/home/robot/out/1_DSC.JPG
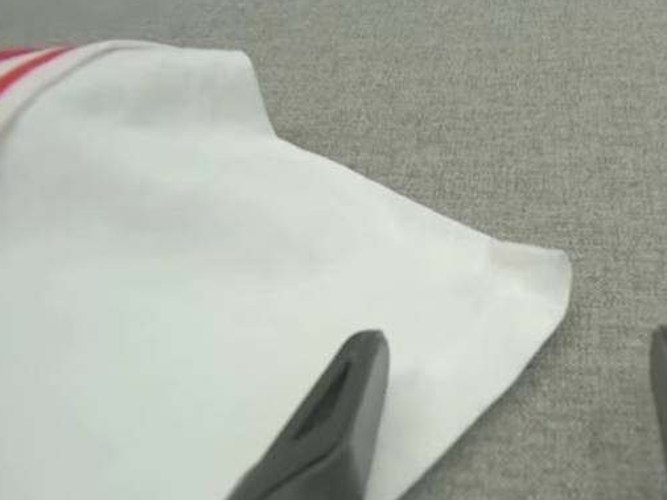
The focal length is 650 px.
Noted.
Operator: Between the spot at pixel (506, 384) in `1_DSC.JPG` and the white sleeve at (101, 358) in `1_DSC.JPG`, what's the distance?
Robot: 0.068 m
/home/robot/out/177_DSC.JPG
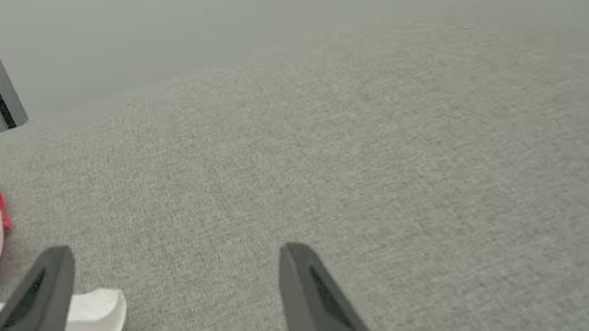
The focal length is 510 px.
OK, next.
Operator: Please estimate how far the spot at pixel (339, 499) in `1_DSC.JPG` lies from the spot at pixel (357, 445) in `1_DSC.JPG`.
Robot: 0.007 m
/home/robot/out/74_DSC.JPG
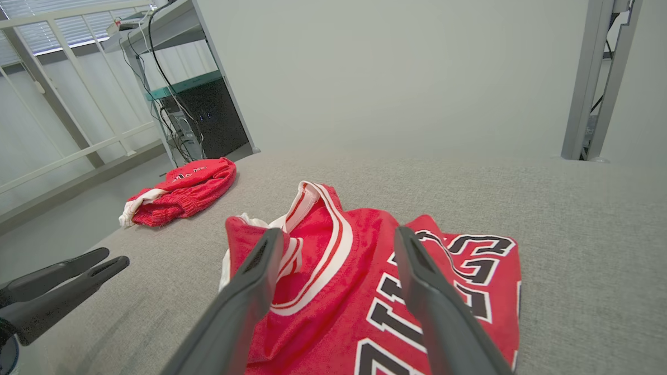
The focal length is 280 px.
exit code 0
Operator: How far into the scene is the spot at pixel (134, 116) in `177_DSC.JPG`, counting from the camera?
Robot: 0.306 m
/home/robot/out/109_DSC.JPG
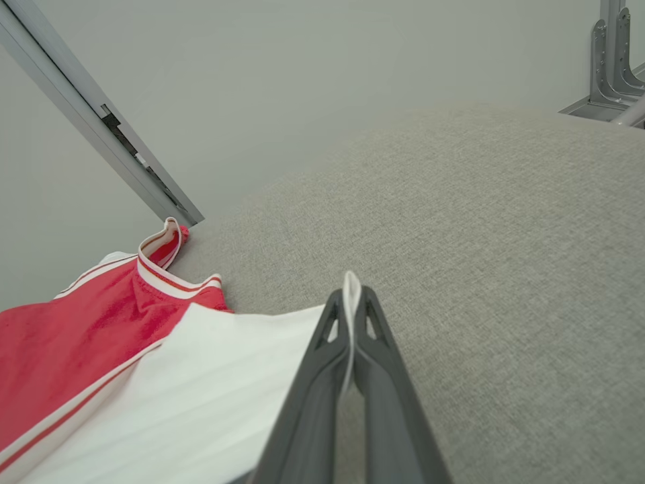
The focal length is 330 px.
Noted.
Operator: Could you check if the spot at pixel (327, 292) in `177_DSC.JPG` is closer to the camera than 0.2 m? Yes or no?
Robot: Yes
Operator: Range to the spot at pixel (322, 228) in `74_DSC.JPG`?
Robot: 0.247 m
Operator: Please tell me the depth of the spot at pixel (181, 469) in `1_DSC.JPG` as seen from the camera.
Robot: 0.108 m
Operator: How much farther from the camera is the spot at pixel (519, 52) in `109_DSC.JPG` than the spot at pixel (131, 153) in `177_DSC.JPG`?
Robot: 0.447 m
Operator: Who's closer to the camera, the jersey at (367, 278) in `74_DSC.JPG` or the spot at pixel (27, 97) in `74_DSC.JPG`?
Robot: The jersey at (367, 278) in `74_DSC.JPG`
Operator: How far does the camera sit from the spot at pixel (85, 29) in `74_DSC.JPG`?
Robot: 1.590 m
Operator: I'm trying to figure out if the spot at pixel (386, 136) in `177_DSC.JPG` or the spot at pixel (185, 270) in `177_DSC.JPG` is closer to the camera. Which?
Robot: The spot at pixel (185, 270) in `177_DSC.JPG`
